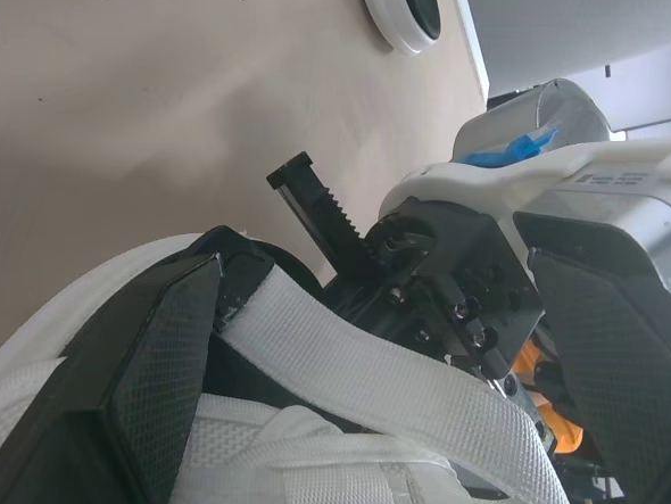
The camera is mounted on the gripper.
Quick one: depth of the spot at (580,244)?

Maybe 98 millimeters.

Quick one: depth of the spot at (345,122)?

Maybe 251 millimeters.

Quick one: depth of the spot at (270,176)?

Maybe 141 millimeters.

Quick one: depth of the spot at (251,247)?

Maybe 114 millimeters.

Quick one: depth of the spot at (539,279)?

Maybe 95 millimeters.

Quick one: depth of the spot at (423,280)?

Maybe 119 millimeters.

